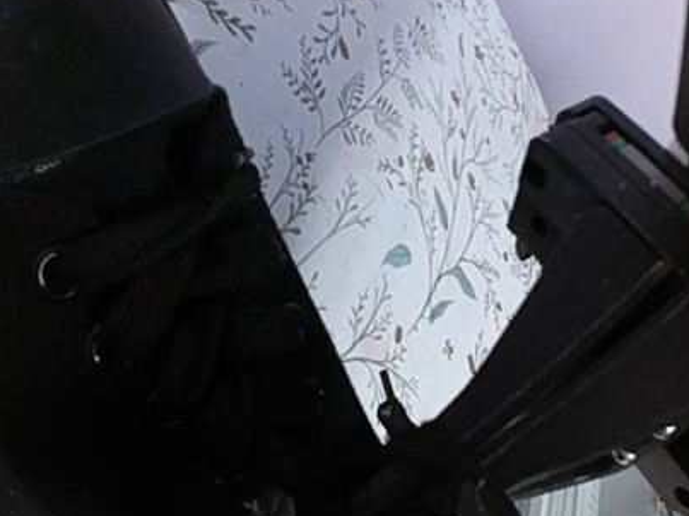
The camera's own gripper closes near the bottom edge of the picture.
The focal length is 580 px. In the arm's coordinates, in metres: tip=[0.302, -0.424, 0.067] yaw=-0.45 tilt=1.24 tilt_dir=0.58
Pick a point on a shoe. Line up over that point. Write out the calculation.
Shoe: pixel (111, 347)
Going straight down, the gripper lands at: (158, 497)
Error right in the image ≈ -0.039 m
Error up in the image ≈ 0.024 m
Image right, in the arm's axes = (cos(yaw), sin(yaw)) = (cos(-0.45), sin(-0.45)) = (0.900, -0.435)
Image up, in the arm's axes = (-sin(yaw), cos(yaw)) = (0.435, 0.900)
Move = error right · image right + error up · image up = -0.039 · (0.900, -0.435) + 0.024 · (0.435, 0.900) = (-0.025, 0.039) m
Goal = tip + move = (0.302, -0.424) + (-0.025, 0.039) = (0.277, -0.385) m
Distance to move = √((-0.025)² + 0.039²) = 0.046 m
Lined up to begin with (within 0.02 m)? 0.046 ≥ 0.02, so no
